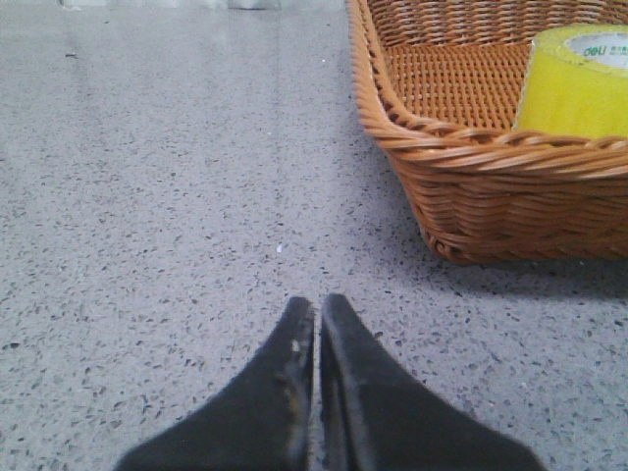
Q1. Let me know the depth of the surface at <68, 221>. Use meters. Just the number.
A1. 0.231

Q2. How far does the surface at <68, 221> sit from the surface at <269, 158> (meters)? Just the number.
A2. 0.110

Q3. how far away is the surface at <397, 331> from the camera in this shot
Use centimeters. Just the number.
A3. 17.3

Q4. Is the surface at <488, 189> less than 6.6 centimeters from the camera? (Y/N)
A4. N.

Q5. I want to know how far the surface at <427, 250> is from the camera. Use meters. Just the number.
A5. 0.211

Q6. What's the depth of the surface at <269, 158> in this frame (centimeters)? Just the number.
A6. 28.2

